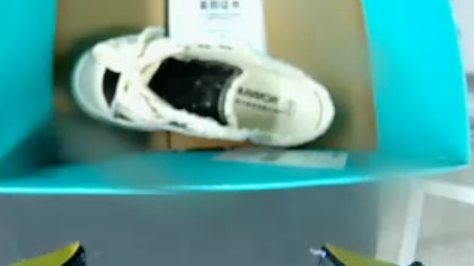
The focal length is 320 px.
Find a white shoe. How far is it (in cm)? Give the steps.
Pixel: (147, 81)
Edge pixels: (197, 135), (209, 41)
Apparent size = √((209 − 197)² + (135 − 41)²) = 95 px
Real size ≈ 7.8 cm
Distance = focal length × real size ÷ apparent size = 320 × 7.8 ÷ 95 = 26.3 cm
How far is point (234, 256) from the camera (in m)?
0.35
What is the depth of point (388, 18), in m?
0.29
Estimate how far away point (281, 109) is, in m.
0.31
